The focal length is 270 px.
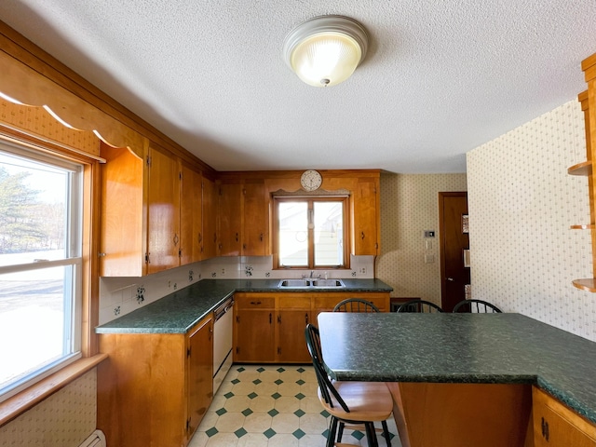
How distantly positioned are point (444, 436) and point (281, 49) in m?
2.08

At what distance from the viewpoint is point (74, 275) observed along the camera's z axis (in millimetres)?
1741

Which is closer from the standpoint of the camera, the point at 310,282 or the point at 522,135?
the point at 522,135

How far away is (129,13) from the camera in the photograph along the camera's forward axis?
949 millimetres

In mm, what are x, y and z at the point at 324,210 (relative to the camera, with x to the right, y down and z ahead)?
(371, -176, 3703)

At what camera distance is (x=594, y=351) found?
4.66ft

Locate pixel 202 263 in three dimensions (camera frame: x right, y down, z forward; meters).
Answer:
(-1.30, 0.54, 3.61)

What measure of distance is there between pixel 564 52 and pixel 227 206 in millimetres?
3158

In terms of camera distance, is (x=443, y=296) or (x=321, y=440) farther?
(x=443, y=296)

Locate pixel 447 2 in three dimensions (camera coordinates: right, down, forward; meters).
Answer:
(0.52, -0.76, 0.92)

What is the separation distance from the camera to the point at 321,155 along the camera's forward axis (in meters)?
2.74

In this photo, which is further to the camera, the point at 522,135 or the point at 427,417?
the point at 522,135

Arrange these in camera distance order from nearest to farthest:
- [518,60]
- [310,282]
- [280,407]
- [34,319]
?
[518,60]
[34,319]
[280,407]
[310,282]

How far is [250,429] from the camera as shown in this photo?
2043mm

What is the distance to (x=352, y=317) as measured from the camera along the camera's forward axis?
80.4 inches

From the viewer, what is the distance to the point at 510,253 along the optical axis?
6.94 ft

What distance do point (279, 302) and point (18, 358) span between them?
207cm

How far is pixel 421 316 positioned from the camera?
2.04m

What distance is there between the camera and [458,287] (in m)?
3.53

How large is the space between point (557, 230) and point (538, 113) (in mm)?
791

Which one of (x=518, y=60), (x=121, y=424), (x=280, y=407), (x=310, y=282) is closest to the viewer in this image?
(x=518, y=60)

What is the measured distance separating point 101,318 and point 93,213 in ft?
2.44

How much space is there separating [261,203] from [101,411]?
2.40 metres
